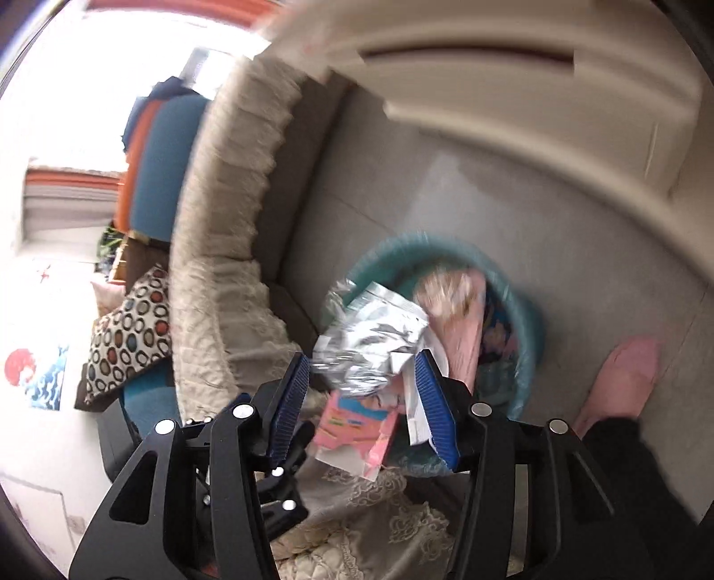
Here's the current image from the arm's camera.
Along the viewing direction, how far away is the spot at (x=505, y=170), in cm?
43.7 cm
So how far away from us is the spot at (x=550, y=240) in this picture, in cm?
37.7 cm
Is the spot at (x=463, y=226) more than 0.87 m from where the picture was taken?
no
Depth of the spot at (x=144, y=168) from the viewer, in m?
0.940 m
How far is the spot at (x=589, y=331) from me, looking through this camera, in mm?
321 mm
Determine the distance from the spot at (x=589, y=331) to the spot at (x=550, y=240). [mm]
166 mm
